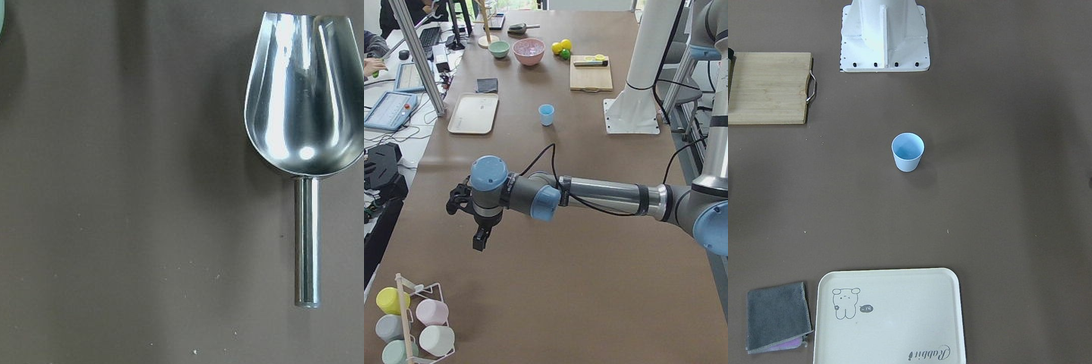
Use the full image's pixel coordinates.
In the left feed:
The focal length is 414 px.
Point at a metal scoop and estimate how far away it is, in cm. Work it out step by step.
Pixel: (311, 103)
Opposite edges: (299, 304), (314, 16)
Span in pixels = √((314 − 299)² + (304 − 16)²) = 288 px
True span ≈ 23.0 cm
Depth = focal length × true span ÷ span in pixels = 414 × 23.0 ÷ 288 = 33.1 cm
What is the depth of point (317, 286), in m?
0.294
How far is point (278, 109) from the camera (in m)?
0.324
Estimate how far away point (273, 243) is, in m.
0.348
